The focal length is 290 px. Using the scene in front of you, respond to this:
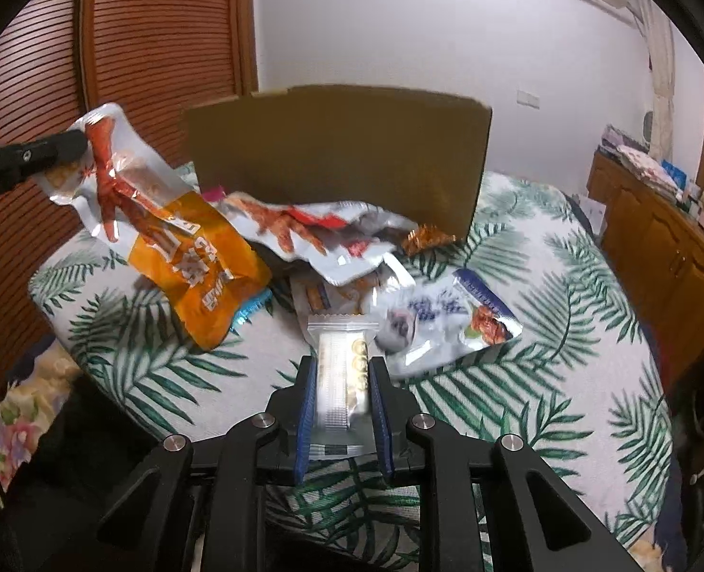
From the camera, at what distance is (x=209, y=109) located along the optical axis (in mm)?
234

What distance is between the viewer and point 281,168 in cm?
26.1

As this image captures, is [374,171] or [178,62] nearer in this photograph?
[374,171]

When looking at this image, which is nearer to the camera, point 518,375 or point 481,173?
point 518,375

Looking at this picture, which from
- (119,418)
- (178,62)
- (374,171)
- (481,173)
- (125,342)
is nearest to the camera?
(119,418)

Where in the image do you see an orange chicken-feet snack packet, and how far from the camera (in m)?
(182, 241), 0.145 m

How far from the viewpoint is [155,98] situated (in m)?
0.639

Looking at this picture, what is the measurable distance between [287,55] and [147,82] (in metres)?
1.497

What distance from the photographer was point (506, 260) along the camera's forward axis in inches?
9.31

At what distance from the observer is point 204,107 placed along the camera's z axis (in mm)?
232

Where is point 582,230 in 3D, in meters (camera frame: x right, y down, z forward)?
(0.308, -0.074, 0.297)

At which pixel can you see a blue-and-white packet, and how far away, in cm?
(454,327), 16.0 cm

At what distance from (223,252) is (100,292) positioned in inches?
6.15

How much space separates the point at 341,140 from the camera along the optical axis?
225mm

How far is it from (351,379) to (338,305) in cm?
7.2

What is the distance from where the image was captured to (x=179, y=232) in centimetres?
14.3

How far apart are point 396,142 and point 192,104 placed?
1.013 meters

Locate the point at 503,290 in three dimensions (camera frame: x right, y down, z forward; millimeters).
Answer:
(117, 3, 206)

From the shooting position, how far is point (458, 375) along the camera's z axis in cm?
15.1

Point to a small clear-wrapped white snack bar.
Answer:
(342, 355)
